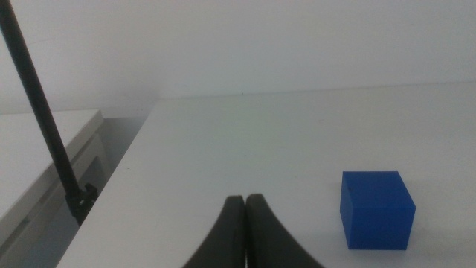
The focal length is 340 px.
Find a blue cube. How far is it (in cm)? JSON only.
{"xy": [377, 205], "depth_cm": 28.1}
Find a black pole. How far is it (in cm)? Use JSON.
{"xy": [76, 196], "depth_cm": 46.5}
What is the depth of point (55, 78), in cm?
62.7
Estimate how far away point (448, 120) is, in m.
0.48
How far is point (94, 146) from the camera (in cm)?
58.6
